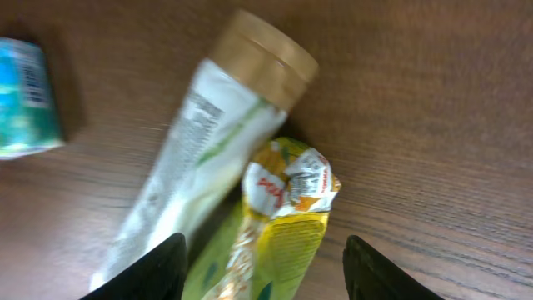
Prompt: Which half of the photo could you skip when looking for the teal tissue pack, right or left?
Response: Right

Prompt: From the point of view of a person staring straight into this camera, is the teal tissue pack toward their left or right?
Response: Right

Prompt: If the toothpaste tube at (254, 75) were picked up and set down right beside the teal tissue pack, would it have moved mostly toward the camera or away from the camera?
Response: Away from the camera

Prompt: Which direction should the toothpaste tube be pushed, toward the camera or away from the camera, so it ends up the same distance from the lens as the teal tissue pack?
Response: Away from the camera

